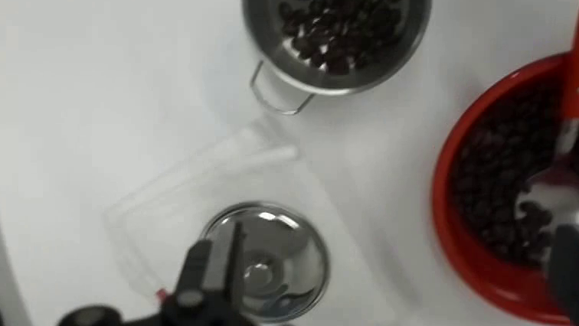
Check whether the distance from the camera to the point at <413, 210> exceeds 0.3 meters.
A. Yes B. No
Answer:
A.
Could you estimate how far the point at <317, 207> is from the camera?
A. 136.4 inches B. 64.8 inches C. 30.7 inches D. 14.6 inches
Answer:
D.
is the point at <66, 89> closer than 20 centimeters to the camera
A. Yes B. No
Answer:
B.
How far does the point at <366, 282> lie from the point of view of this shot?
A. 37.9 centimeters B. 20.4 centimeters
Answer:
A.
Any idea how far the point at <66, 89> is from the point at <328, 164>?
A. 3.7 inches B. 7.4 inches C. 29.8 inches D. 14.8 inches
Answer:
B.
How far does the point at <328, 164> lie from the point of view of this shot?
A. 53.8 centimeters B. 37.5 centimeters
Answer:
B.
